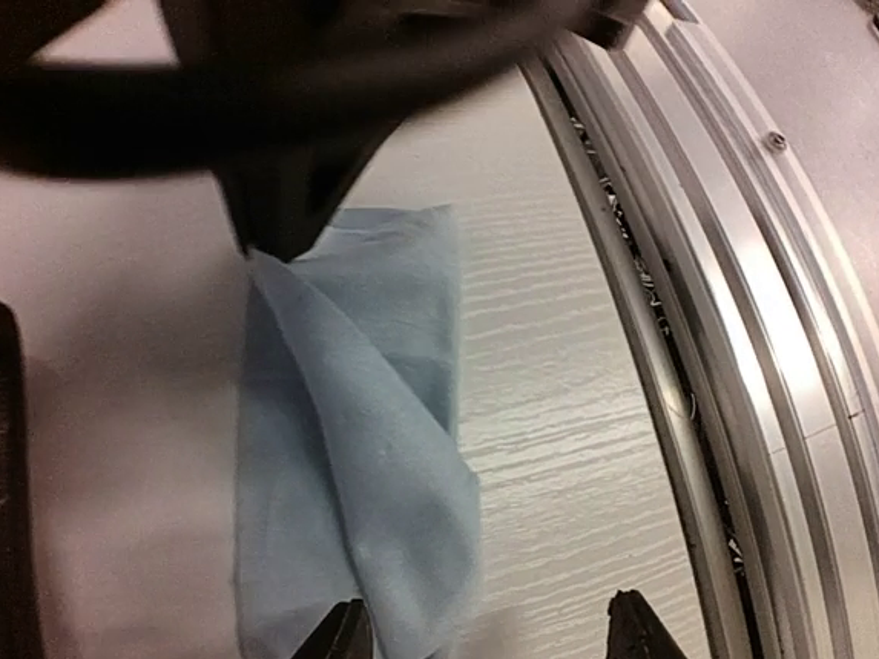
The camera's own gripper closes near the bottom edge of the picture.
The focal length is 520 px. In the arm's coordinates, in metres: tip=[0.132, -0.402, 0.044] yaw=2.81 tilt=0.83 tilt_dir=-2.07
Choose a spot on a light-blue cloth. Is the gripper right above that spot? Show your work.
Light-blue cloth: pixel (350, 475)
Where the gripper would land: (451, 612)
Error right in the image ≈ -0.025 m
Error up in the image ≈ 0.034 m
Image right, in the arm's axes = (cos(yaw), sin(yaw)) = (cos(2.81), sin(2.81)) = (-0.946, 0.326)
Image up, in the arm's axes = (-sin(yaw), cos(yaw)) = (-0.326, -0.946)
Move = error right × image right + error up × image up = -0.025 × (-0.946, 0.326) + 0.034 × (-0.326, -0.946) = (0.013, -0.040) m
New position = tip + move = (0.132, -0.402) + (0.013, -0.040) = (0.145, -0.442) m
Length of the move = √(0.013² + (-0.040)²) = 0.042 m
Lined up (within 0.02 m)? 0.042 ≥ 0.02, so no
